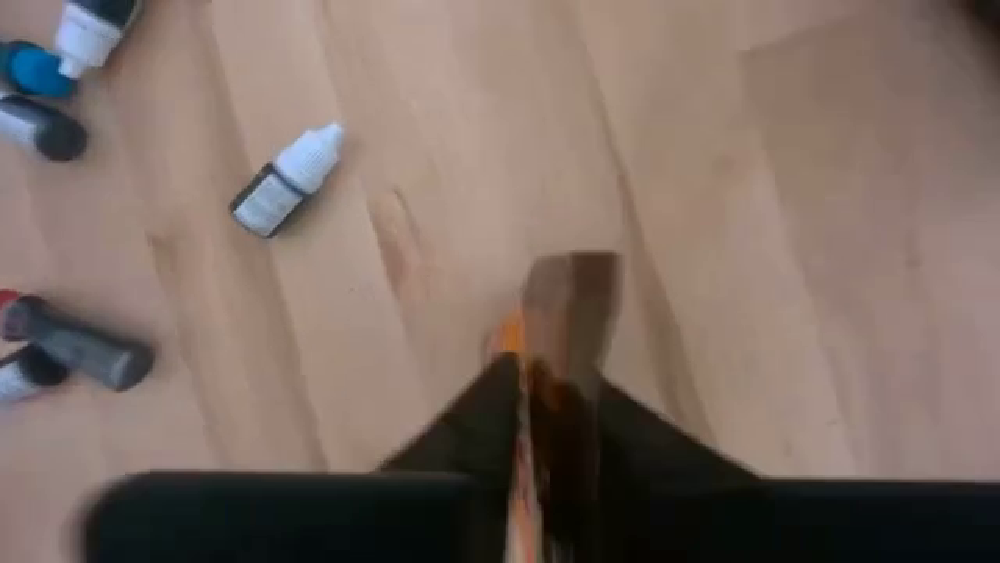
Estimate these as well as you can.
> On which side should I place a label so it sits over the small dark-capped bottle located at (39,127), right or left?
left
> If the image were spun half a turn in its own plane, would the small dark-capped bottle located at (39,127) lie to the right or left of the white cap located at (307,161)?
right
